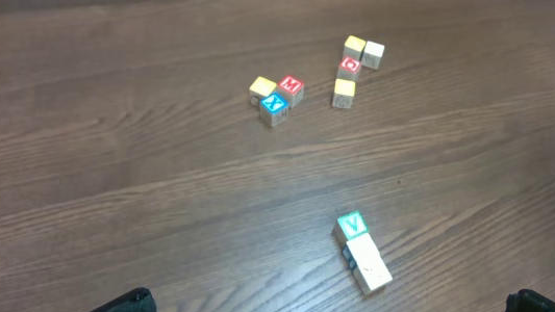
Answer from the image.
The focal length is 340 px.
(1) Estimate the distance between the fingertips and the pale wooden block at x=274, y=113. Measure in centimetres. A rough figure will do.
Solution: Approximately 40 centimeters.
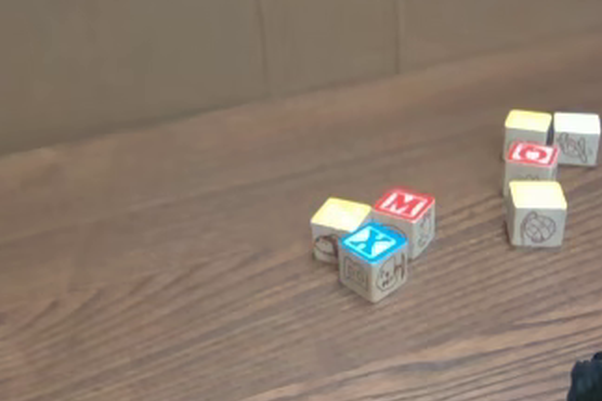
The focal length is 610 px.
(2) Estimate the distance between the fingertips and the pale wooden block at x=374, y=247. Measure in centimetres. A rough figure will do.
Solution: Approximately 26 centimeters.
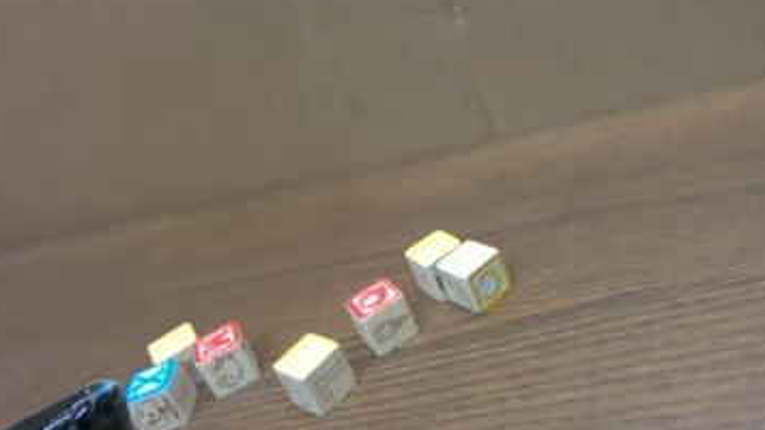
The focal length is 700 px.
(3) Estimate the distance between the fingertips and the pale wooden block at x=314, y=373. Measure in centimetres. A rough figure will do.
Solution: Approximately 32 centimeters.
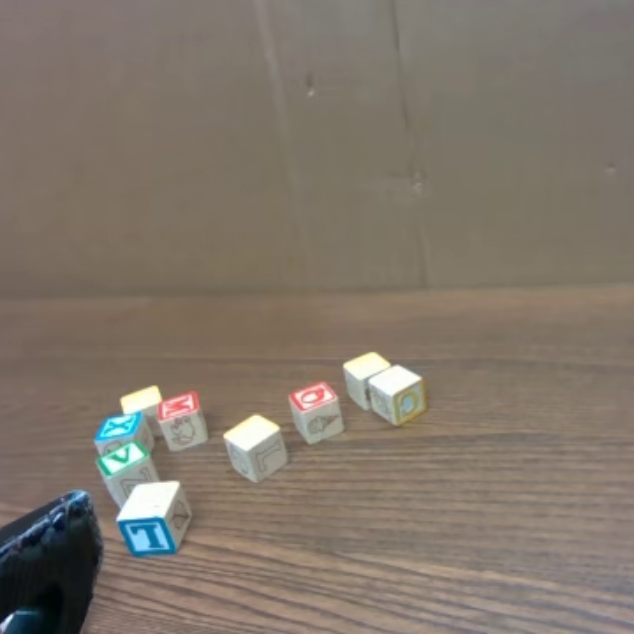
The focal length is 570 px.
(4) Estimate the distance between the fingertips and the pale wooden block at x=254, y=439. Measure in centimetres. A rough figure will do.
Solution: Approximately 31 centimeters.
